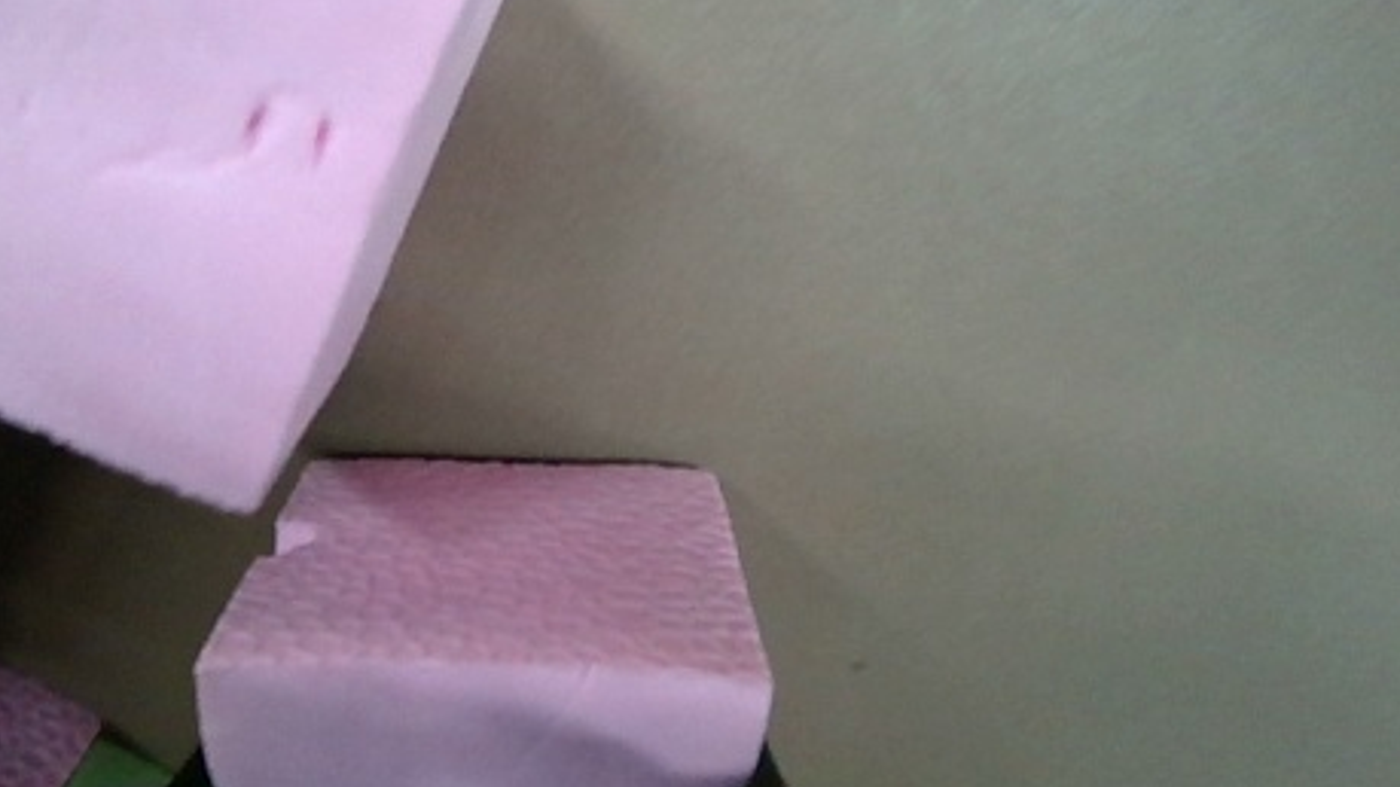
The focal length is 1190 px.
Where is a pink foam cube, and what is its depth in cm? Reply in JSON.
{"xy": [483, 693], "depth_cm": 11.9}
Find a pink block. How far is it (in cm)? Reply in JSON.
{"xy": [105, 53], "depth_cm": 10.5}
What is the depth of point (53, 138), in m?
0.107
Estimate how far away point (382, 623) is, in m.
0.126
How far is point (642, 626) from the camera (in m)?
0.128
